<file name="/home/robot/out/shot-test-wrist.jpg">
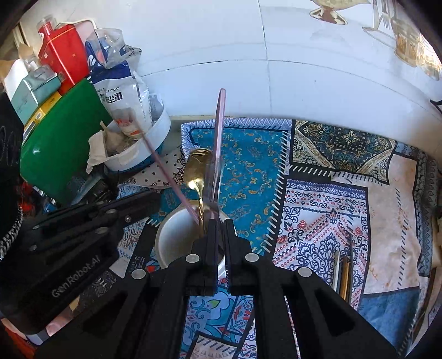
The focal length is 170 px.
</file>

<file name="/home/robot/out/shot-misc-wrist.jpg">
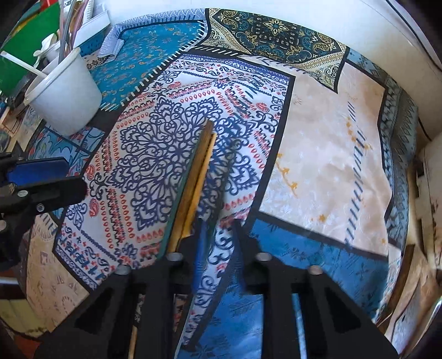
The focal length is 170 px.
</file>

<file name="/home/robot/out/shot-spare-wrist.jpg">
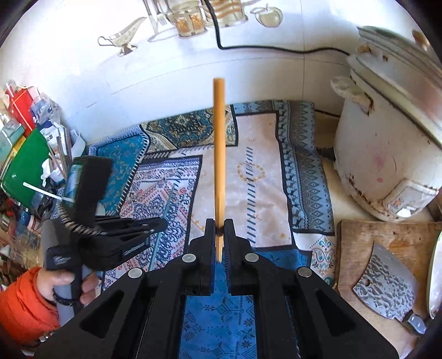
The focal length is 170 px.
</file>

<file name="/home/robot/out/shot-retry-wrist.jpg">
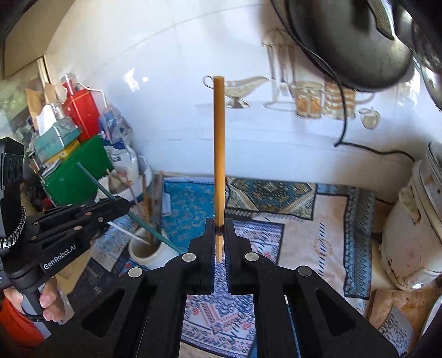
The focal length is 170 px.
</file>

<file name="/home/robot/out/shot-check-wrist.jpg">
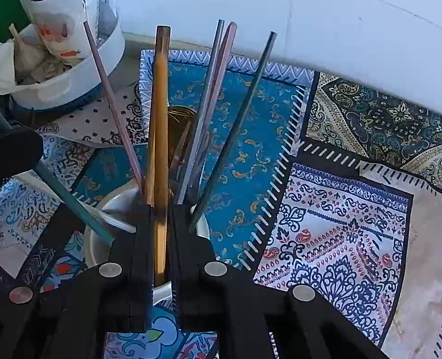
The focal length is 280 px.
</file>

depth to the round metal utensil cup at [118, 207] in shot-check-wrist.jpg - 212 millimeters
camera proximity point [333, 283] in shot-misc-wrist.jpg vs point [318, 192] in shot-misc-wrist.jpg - Point [333, 283] in shot-misc-wrist.jpg
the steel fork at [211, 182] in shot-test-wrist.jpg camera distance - 152 millimeters
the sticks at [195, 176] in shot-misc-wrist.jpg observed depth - 139 millimeters
